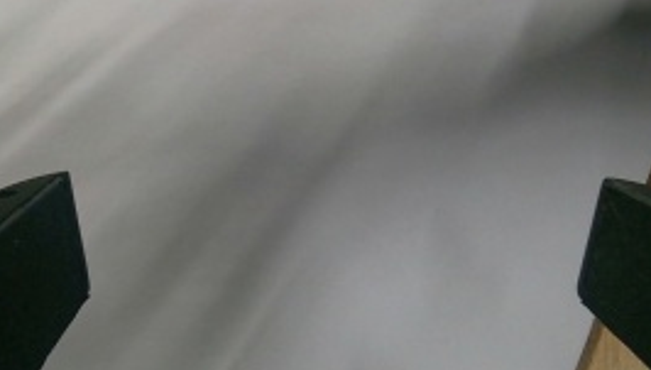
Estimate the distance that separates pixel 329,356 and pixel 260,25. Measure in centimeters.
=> 14.6
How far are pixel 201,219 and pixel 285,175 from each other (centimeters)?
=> 3.1
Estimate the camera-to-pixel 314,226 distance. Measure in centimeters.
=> 16.4
